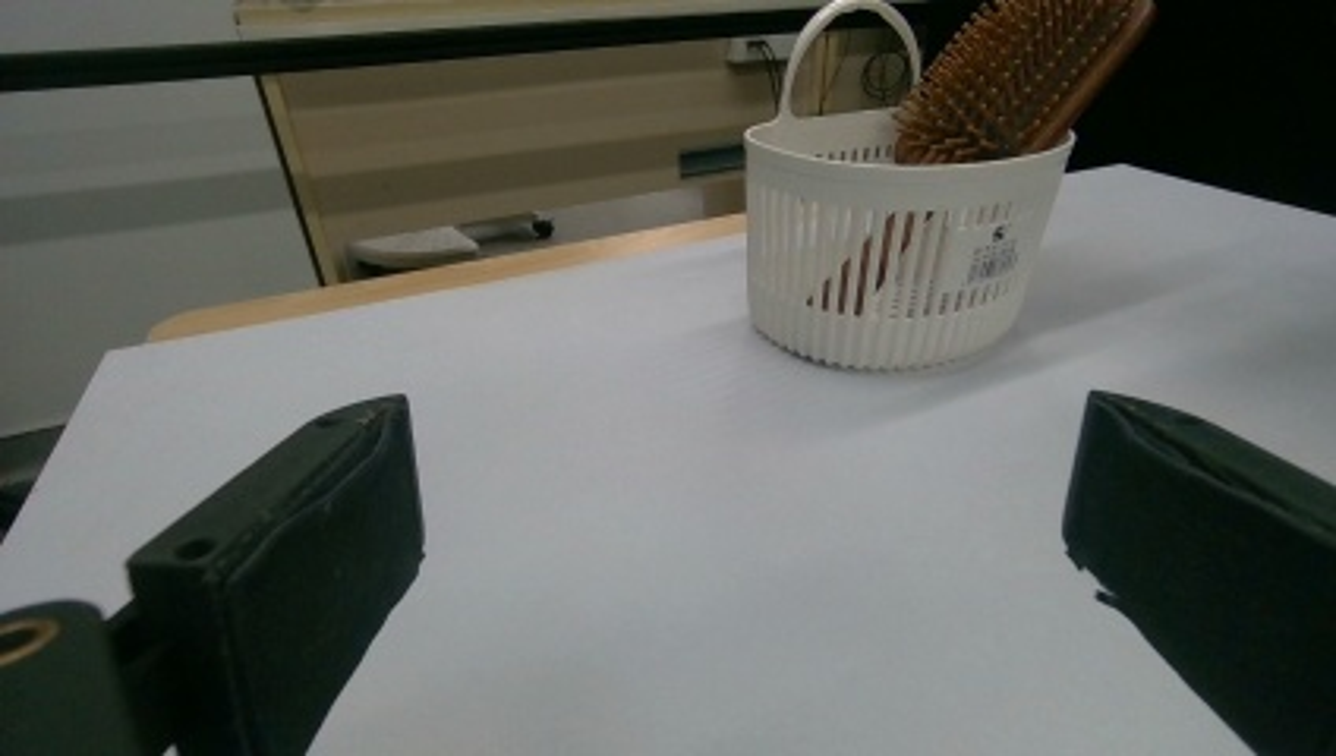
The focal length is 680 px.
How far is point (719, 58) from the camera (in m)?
1.483
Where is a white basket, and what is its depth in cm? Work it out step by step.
Position in the image: (893, 247)
Edges: (749, 149), (1037, 241)
Apparent span = sqrt((1037 - 749)**2 + (241 - 149)**2) = 302 px
Real span ~ 13.9 cm
Distance from the camera = focal length * real span / apparent span = 680 * 13.9 / 302 = 31.3 cm
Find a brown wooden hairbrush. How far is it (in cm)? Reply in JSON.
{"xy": [1019, 74], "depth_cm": 33.1}
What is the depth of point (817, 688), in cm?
18.8
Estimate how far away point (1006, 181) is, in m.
0.282
